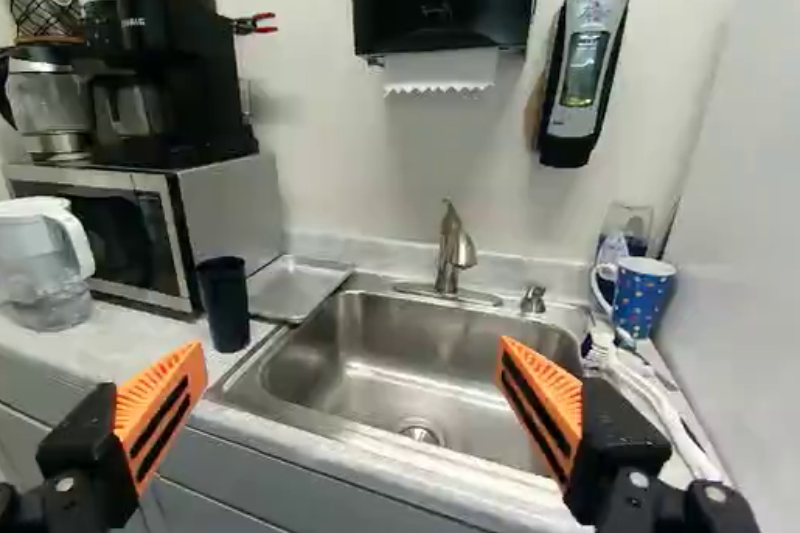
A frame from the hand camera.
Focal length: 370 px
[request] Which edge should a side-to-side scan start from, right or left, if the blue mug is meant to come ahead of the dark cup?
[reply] Right.
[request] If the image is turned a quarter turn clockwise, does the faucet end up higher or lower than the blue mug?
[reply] Higher.
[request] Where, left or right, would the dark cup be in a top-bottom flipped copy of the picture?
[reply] Left.
